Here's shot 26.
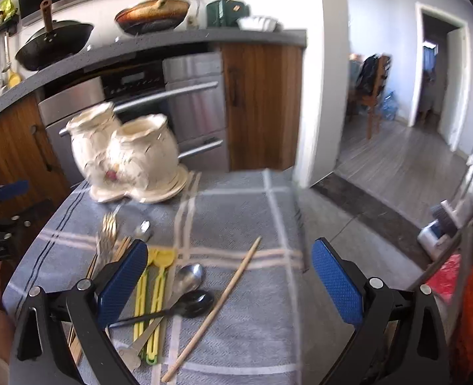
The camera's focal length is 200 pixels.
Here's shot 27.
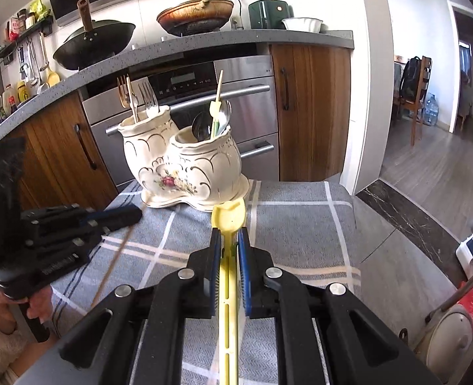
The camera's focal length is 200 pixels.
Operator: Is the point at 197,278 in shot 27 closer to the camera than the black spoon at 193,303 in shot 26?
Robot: Yes
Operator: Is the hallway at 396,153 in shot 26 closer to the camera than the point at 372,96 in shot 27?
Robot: No
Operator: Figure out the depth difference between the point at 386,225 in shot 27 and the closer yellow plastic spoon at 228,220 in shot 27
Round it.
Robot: 0.66 m
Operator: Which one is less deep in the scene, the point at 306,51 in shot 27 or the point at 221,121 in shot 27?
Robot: The point at 221,121 in shot 27
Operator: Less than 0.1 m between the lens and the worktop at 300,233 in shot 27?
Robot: No
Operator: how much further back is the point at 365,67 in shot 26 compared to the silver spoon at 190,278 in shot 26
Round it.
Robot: 1.12 m
